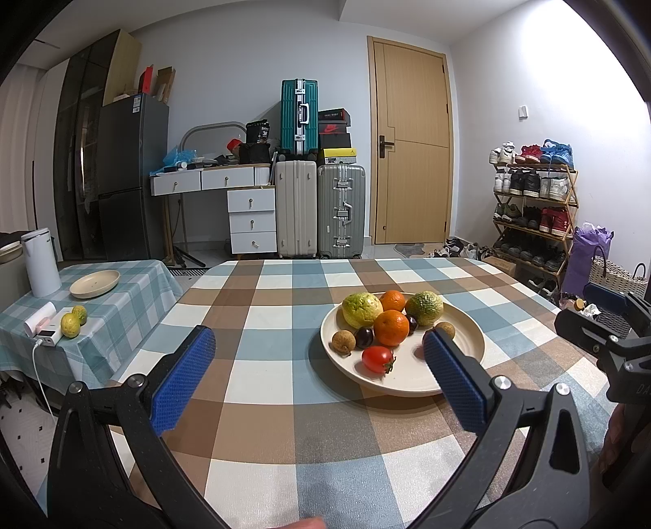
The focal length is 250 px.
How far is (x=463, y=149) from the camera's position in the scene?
214.8 cm

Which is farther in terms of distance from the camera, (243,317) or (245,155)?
(245,155)

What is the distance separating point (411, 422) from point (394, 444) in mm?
28

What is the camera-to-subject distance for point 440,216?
7.999ft

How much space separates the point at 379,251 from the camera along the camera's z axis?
7.259 feet

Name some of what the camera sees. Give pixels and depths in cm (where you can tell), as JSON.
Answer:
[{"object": "empty cream plate", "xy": [95, 283]}, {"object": "white kettle", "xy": [40, 263]}, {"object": "shoe rack", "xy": [533, 212]}, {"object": "side table", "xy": [122, 293], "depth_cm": 55.7}]

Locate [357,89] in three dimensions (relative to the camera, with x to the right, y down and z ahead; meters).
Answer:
(0.361, -1.548, 1.961)

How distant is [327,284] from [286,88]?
168.0cm

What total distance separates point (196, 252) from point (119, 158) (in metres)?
1.10

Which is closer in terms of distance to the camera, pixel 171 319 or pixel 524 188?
pixel 171 319

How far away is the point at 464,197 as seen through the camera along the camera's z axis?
2.25 meters

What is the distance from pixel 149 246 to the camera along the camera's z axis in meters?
1.65

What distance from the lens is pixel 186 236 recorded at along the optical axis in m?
2.12

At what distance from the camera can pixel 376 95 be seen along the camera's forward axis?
1998mm

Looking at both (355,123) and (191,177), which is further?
(355,123)

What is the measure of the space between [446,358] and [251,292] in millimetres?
386

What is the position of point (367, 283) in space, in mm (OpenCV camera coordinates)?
(91, 53, 464)

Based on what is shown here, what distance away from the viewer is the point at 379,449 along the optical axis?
0.15 metres
